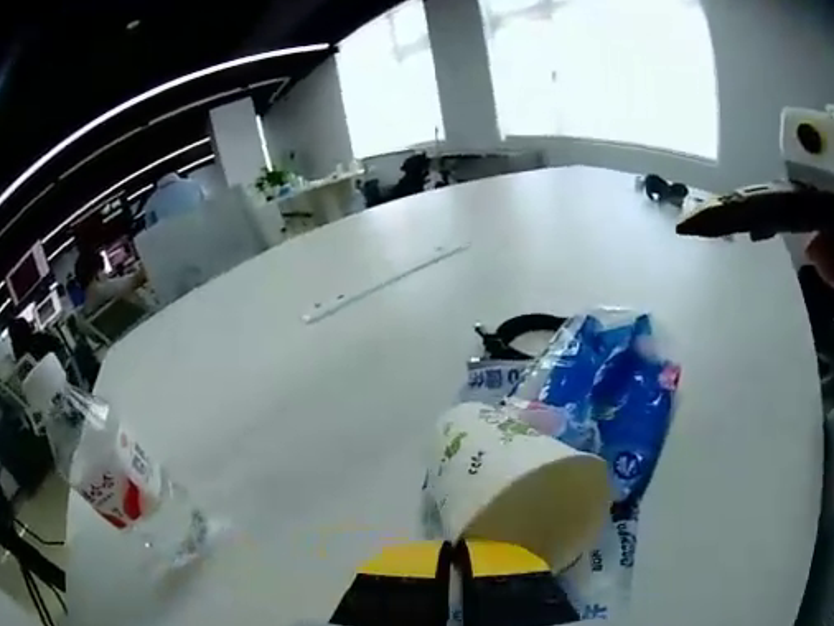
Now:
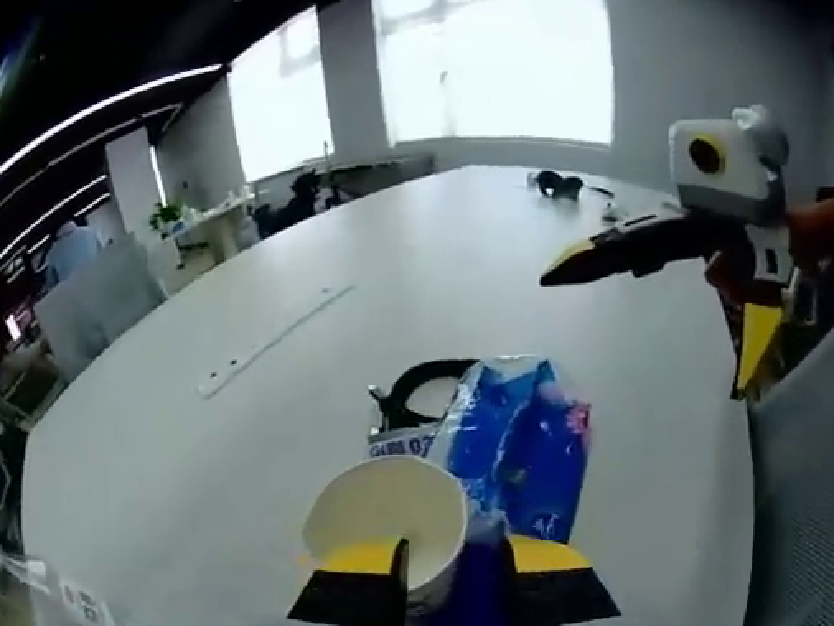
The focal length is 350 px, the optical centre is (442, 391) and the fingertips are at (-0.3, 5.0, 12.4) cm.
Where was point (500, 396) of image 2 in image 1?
[598, 344]
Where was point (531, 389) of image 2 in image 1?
[628, 338]
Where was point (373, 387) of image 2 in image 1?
[479, 325]
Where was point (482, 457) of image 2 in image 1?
[575, 390]
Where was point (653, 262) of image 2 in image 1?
[766, 230]
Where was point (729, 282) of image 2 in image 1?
[826, 255]
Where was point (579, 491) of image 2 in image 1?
[663, 441]
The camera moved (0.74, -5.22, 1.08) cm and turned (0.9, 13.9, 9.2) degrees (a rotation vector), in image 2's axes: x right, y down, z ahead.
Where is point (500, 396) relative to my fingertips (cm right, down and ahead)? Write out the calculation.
In image 1: (598, 344)
Lens distortion: too large to triangulate
Depth by eye ≈ 26.2 cm
Right of the camera = (x − centre x) × depth / focal length = (500 − 442) × 26.2 / 350 = 4.3 cm
Down from the camera = (y − centre y) × depth / focal length = (396 − 391) × 26.2 / 350 = 0.4 cm
Offset = (right, down, depth) − fingertips = (4.3, 0.4, 26.2) − (-0.3, 5.0, 12.4) = (4.6, -4.6, 13.8) cm
Between the fingers? no
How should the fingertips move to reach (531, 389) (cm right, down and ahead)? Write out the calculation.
In image 1: (628, 338)
Lens distortion: too large to triangulate
Depth by eye ≈ 24.5 cm
Right of the camera ≈ 6.4 cm
Down from the camera ≈ -0.2 cm
Offset = (right, down, depth) − fingertips = (6.4, -0.2, 24.5) − (-0.3, 5.0, 12.4) = (6.7, -5.2, 12.1) cm
Between the fingers? no
